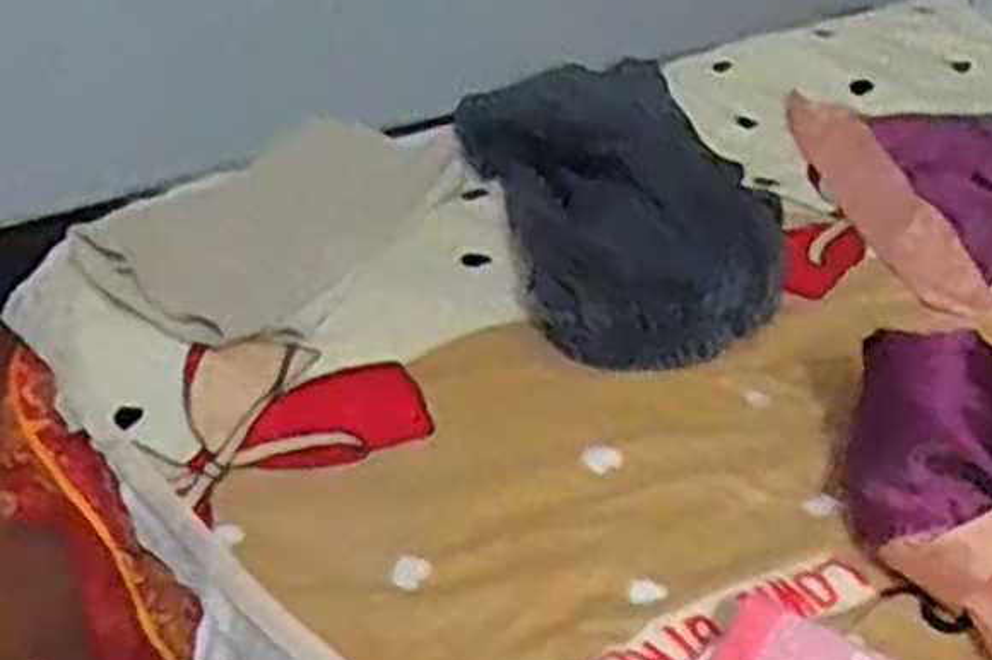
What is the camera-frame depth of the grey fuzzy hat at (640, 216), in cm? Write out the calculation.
Edges: (571, 64), (694, 365)
Physical span parallel to the image plane ~ 25.1 cm
Apparent span = sqrt((694 - 571)**2 + (365 - 64)**2) = 325 px
Focal length ~ 1340 px
Distance = focal length * physical span / apparent span = 1340 * 25.1 / 325 = 103.5 cm
